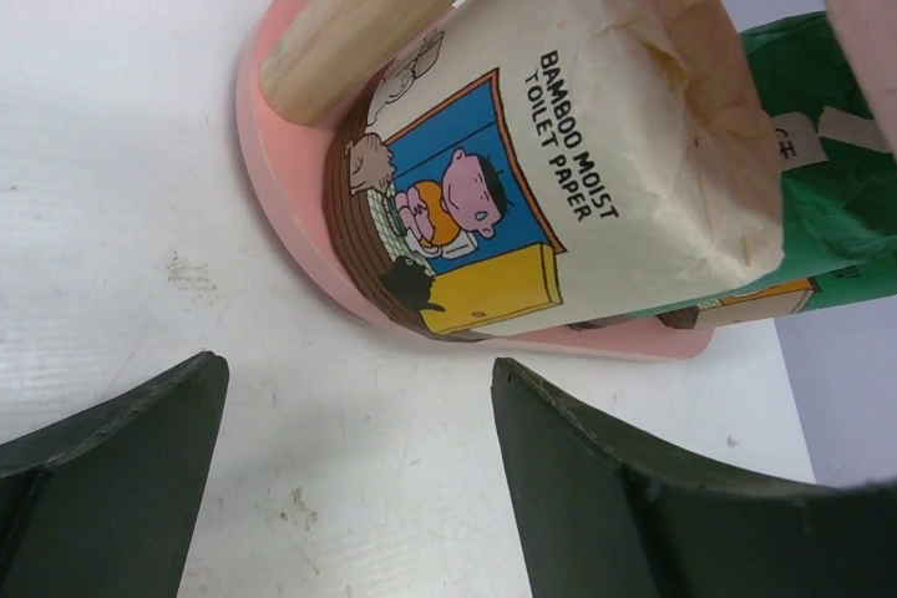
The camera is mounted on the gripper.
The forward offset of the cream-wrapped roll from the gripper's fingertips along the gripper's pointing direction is 2.7 centimeters.
